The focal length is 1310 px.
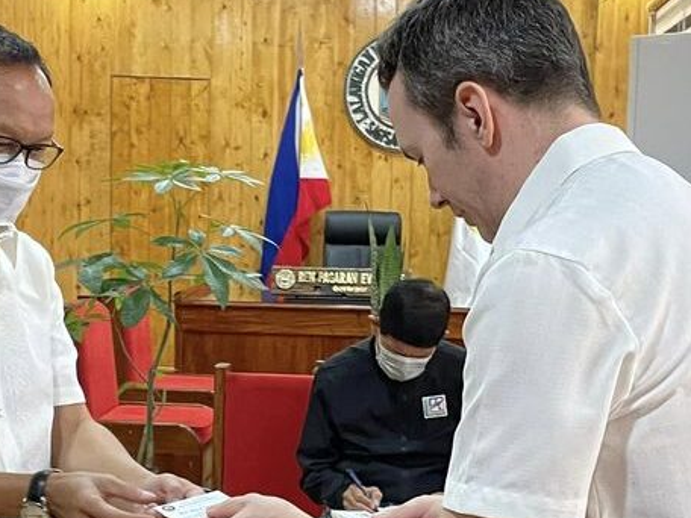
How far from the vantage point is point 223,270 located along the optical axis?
3736 mm

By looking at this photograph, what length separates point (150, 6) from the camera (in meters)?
9.36

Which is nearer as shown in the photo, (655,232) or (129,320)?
(655,232)

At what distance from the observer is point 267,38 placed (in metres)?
9.26

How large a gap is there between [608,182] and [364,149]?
815 centimetres

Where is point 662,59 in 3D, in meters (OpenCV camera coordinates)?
(0.97, -0.61, 4.06)

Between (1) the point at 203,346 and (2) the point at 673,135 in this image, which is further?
(1) the point at 203,346

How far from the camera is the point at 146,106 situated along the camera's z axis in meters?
9.39

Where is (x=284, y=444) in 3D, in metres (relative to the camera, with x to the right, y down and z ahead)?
(-0.18, 0.55, 3.88)

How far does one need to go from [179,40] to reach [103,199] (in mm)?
1242

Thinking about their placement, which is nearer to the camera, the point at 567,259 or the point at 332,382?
the point at 567,259

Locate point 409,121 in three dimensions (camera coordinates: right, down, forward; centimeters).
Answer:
(6, -12, 121)

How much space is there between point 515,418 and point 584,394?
56mm

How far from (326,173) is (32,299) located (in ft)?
23.3

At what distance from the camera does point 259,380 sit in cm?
390

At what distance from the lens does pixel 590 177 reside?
109cm

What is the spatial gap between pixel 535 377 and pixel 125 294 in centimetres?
280

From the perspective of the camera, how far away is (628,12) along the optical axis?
8956mm

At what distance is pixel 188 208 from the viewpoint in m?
9.16

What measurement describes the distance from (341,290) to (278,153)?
1.86 metres

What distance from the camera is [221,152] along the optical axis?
9.35 meters

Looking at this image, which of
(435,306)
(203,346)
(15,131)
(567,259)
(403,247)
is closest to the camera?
(567,259)

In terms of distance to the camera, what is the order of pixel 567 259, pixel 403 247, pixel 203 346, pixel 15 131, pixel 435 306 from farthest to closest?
pixel 403 247 > pixel 203 346 > pixel 435 306 > pixel 15 131 > pixel 567 259
